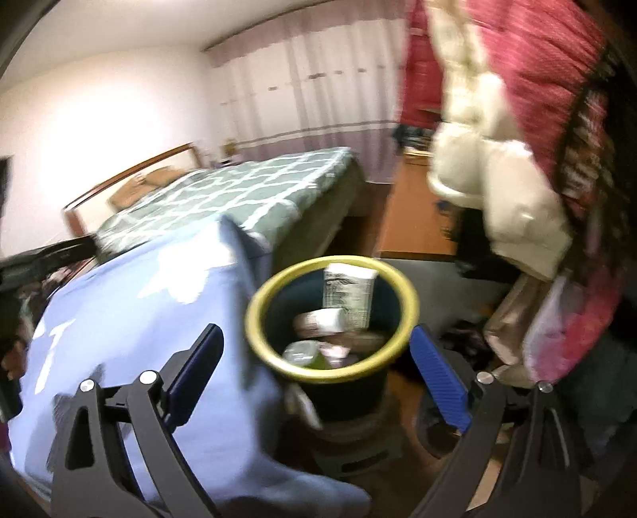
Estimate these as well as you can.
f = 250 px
far object the surface at (256, 353) vs the surface at (295, 228): The surface at (295, 228)
extra depth of the surface at (438, 73) over the surface at (468, 431): 32.4 cm
deeper object, the surface at (360, 235) vs the surface at (351, 141): The surface at (351, 141)
distance from the surface at (325, 305) to the surface at (295, 228): 71.8 cm
the surface at (468, 431) to the surface at (351, 141) dist: 298.1 cm
